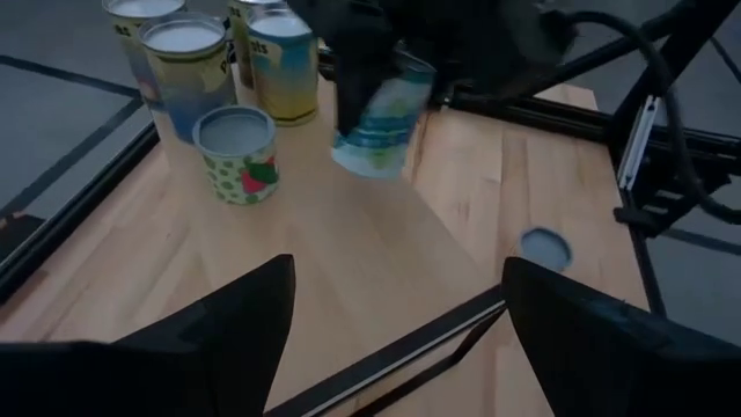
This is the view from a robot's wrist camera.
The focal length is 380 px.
Cropping slivers off the image's lower edge, which object is lost sooner, the white-topped can seen at x=284, y=56 or the grey-topped can seen at x=235, y=129?
[A] the grey-topped can
[B] the white-topped can
A

To get the grey-topped can seen at x=235, y=129 out of the picture by the longest sideways route, do I slide it right or left?
[A] right
[B] left
A

Coming at the white-topped can seen at x=284, y=56 from the side nearest the gripper: is that from the right or left in the image?
[A] right
[B] left
A

Moving your eyes downward from the top of the picture, which do you hit first: the grey-topped can seen at x=235, y=129 or the white-topped can seen at x=284, y=56?
[A] the grey-topped can
[B] the white-topped can
B

